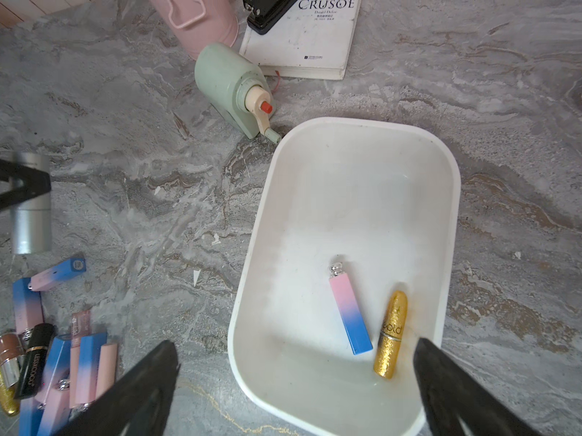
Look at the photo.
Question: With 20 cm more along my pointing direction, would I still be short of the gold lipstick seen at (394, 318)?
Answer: nope

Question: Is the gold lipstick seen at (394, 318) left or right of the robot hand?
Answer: right

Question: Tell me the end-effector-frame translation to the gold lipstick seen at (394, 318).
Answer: right 9.1 cm, down 10.0 cm and forward 10.7 cm

